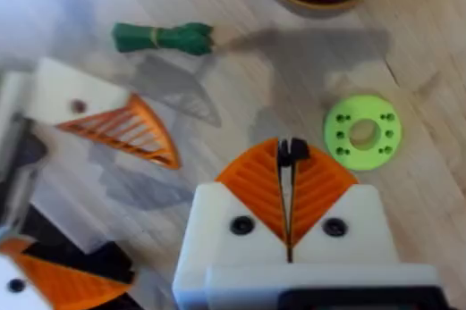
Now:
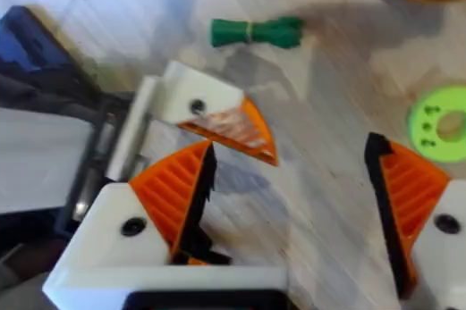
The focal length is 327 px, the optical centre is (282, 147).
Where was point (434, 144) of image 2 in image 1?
[348, 152]
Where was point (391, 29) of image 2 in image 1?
[300, 39]
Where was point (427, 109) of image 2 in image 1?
[338, 117]
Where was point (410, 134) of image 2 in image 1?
[326, 142]
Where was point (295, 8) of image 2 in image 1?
[206, 16]
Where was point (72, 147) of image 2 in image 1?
out of view
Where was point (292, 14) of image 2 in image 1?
[199, 21]
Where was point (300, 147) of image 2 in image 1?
[217, 157]
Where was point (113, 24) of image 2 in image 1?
[4, 25]
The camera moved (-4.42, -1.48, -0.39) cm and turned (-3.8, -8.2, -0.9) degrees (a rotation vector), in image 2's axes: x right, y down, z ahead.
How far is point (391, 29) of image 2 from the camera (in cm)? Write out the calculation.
Same point in image 1: (300, 39)
Lens distortion: small
With the camera's turn undone = (300, 39) rotated by (3.8, 8.2, 0.9) degrees = (351, 13)
Shift in x = 351 - 391 = -40 px
Pixels from centre = 351 - 282 = 69 px
Depth = (focal length * move right - pixels from centre * move ahead) / shift = (327 * (-4.42) - 69 * (-0.39)) / (-40) = (-1445.34 - (-26.91)) / (-40) = -1418.43 / (-40) = 35.5 cm
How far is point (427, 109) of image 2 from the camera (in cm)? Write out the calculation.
Same point in image 1: (338, 117)
Lens distortion: small
With the camera's turn undone = (338, 117) rotated by (3.8, 8.2, 0.9) degrees = (389, 95)
Shift in x = 389 - 427 = -38 px
Pixels from centre = 389 - 282 = 107 px
Depth = (focal length * move right - pixels from centre * move ahead) / shift = (327 * (-4.42) - 107 * (-0.39)) / (-38) = (-1445.34 - (-41.73)) / (-38) = -1403.61 / (-38) = 36.9 cm
